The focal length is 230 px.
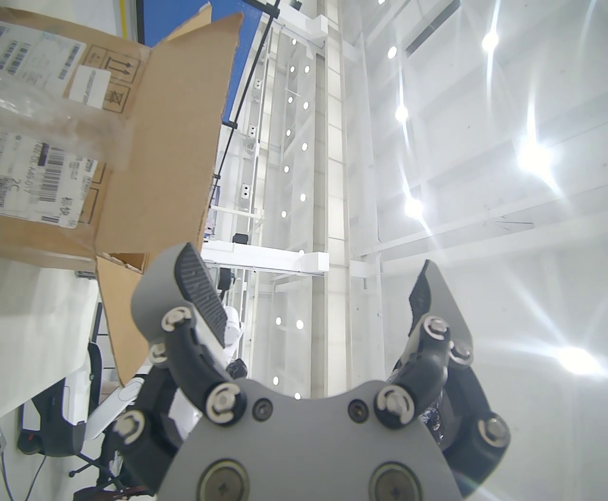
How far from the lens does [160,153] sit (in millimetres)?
182

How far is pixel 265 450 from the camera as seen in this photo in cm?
5.1

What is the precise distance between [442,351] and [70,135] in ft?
0.987

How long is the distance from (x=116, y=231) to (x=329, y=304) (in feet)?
15.478

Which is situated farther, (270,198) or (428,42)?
(270,198)

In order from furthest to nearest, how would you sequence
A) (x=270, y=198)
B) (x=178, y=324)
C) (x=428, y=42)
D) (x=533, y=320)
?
1. (x=270, y=198)
2. (x=428, y=42)
3. (x=533, y=320)
4. (x=178, y=324)

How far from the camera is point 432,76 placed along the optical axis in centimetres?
368.1

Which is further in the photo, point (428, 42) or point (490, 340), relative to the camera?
point (428, 42)

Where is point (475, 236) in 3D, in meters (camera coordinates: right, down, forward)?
(2.301, -0.190, 3.104)

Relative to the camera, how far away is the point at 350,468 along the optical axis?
4.7 centimetres

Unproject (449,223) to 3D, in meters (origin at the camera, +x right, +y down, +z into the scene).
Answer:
(2.084, -0.404, 3.369)

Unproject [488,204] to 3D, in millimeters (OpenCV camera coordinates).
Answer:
(2404, -624, 2990)

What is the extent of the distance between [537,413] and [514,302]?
128.1 centimetres

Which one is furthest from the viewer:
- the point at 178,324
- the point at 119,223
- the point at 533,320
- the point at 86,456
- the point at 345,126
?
the point at 345,126

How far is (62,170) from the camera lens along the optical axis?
17.5 cm

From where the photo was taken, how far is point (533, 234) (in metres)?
2.555

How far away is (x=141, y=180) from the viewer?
0.182 metres

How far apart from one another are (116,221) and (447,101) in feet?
15.319

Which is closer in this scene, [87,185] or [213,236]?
[87,185]

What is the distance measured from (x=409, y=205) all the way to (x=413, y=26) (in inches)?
132.96

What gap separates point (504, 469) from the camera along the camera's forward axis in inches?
95.24

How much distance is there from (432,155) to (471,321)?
2.610 metres

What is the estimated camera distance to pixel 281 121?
22.179ft
